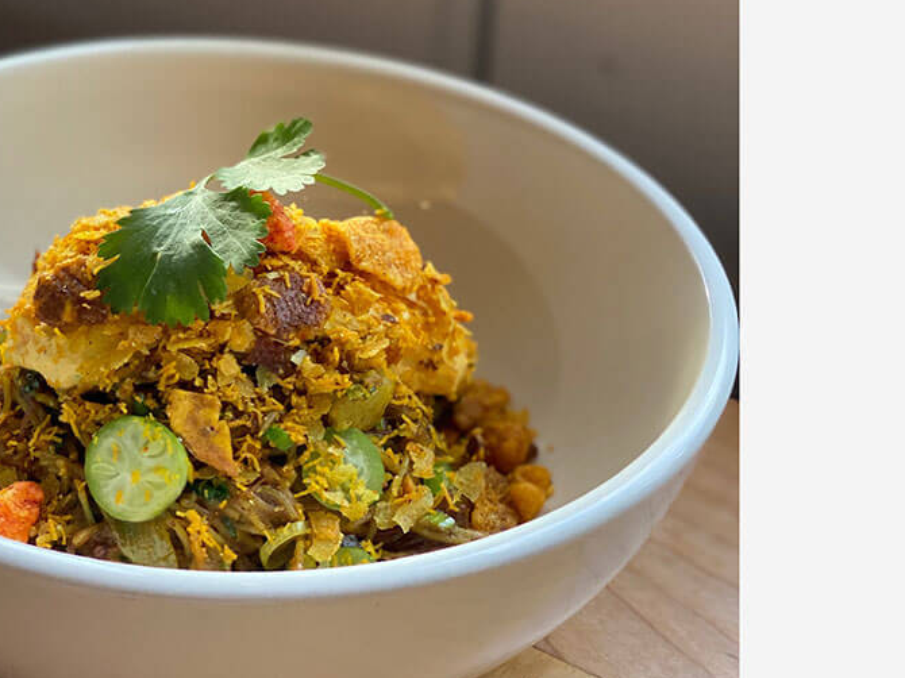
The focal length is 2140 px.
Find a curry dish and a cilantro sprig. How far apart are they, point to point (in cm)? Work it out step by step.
Curry dish: at (222, 415), depth ≈ 39.6 cm
Cilantro sprig: at (210, 228), depth ≈ 39.6 cm
Gap across the image ≈ 3.4 cm
Depth gap = 39.6 - 39.6 = 0.0 cm
Total distance = sqrt(gap across the image^2 + depth gap^2) = sqrt(3.4^2 + 0.0^2) = 3.4 cm
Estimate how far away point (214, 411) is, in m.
0.39
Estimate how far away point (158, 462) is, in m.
0.39
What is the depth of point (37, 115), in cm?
49.4
